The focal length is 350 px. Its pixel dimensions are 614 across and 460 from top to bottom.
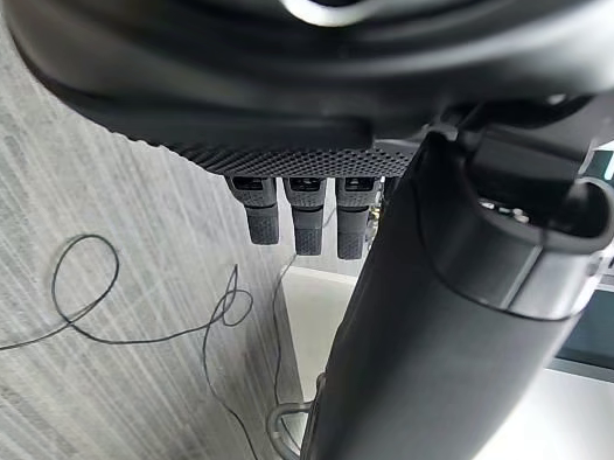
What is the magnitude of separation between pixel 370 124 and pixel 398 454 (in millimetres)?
73

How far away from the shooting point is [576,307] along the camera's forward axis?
0.06 m

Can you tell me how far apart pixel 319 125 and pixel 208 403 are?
53.46 inches

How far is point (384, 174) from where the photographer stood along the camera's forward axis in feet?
0.36

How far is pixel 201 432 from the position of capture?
121.1 cm

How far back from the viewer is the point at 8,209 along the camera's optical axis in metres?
0.66

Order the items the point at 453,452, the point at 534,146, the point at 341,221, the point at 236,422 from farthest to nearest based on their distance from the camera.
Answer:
the point at 236,422 > the point at 341,221 > the point at 453,452 > the point at 534,146

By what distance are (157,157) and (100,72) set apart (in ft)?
3.08

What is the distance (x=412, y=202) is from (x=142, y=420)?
45.15 inches

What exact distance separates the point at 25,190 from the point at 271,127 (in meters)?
0.79

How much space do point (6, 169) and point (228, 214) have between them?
617 mm

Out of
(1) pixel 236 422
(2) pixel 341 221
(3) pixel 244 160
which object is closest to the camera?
(3) pixel 244 160

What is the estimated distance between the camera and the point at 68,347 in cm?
77.8

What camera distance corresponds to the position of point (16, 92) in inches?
25.25

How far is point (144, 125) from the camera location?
0.07 meters

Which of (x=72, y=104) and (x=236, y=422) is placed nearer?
(x=72, y=104)

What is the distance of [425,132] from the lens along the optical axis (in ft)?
0.21

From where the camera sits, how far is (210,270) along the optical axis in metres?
1.16

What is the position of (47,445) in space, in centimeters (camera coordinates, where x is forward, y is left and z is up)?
(75.4, 52.9, -44.1)

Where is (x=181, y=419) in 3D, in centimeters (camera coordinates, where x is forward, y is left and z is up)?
(111.4, 38.4, -58.5)

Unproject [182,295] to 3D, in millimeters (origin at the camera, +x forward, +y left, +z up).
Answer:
(1064, 360, -193)

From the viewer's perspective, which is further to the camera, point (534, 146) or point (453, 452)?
point (453, 452)

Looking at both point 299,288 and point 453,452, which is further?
point 299,288
